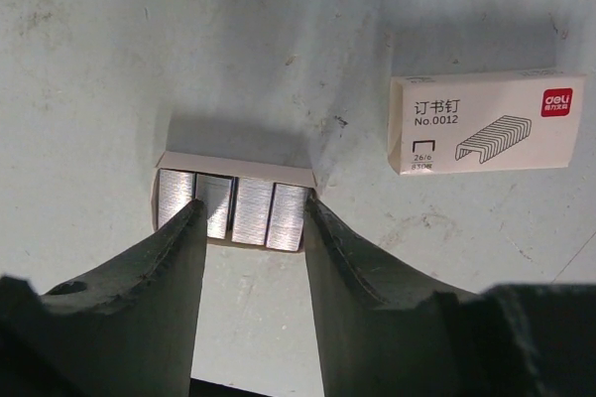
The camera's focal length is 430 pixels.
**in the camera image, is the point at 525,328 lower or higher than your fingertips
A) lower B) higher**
A

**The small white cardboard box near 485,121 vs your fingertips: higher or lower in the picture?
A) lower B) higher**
B

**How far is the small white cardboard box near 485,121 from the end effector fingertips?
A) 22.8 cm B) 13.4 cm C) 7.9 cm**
C

